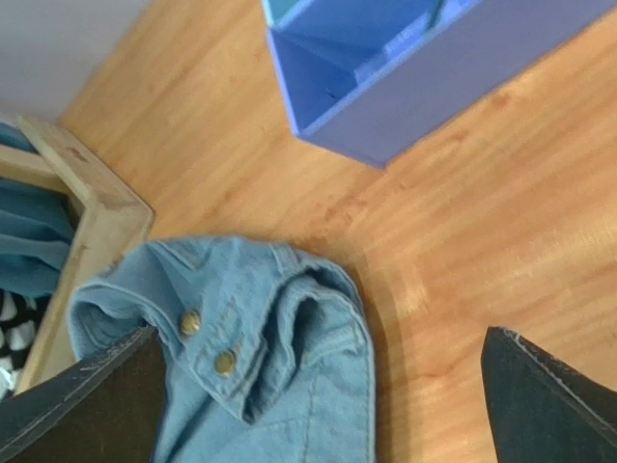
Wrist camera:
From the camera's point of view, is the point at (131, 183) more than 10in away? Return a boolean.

True

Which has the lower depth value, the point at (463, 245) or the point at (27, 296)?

The point at (463, 245)

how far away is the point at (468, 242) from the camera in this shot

14.0in

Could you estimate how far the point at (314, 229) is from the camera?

17.3in

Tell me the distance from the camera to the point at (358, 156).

15.3in

